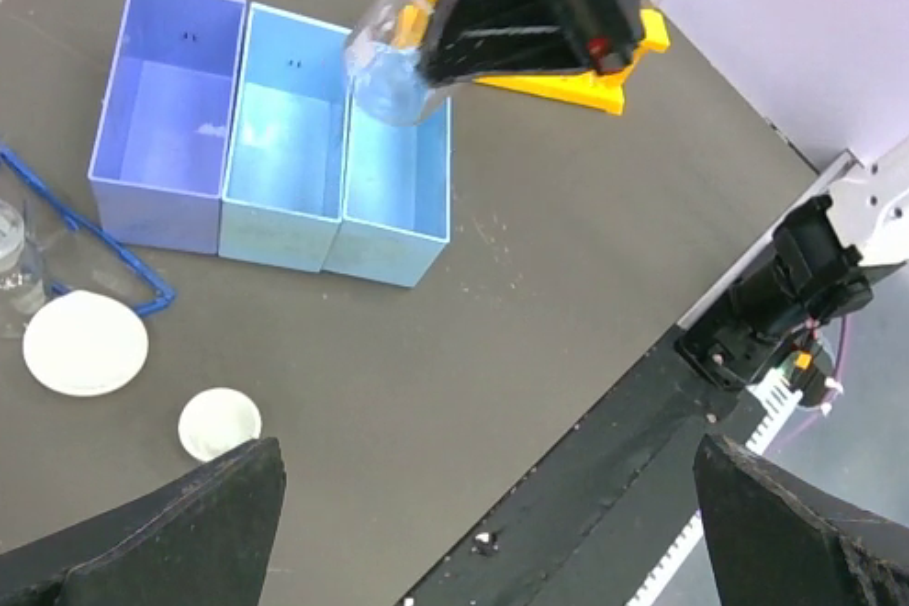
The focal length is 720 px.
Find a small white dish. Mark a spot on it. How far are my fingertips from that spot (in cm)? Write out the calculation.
Where the fingertips would meet: pixel (485, 455), depth ~ 14.9 cm
Small white dish: pixel (221, 417), depth ~ 42.8 cm
Forward = object depth - fingertip depth = 42.8 - 14.9 = 27.9 cm
Right of the fingertips ~ -15.6 cm
Down from the fingertips ~ 1.4 cm
Total distance = sqrt(forward**2 + right**2 + down**2) = sqrt(27.9**2 + (-15.6)**2 + 1.4**2) = 32.0 cm
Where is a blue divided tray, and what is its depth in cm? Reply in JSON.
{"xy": [160, 155], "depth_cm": 51.1}
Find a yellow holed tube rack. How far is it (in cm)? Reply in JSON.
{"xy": [592, 90], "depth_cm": 69.2}
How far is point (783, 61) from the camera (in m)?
0.820
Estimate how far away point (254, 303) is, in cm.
49.6
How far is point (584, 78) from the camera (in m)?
0.691
